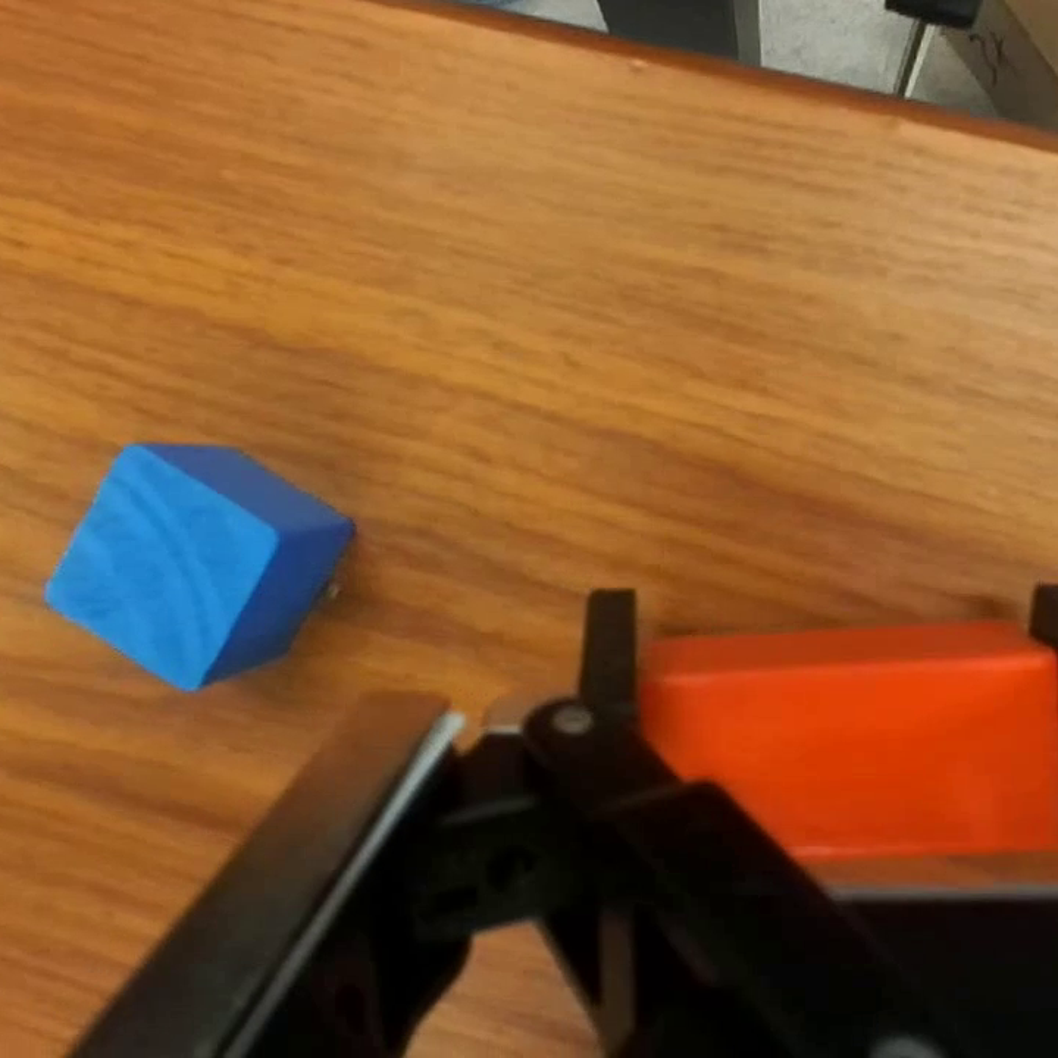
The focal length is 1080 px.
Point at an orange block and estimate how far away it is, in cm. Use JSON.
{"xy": [876, 732], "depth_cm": 15.4}
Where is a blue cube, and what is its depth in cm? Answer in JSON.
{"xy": [190, 578], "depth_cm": 17.4}
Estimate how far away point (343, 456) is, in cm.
20.4
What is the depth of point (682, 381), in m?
0.197
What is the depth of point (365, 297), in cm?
20.2
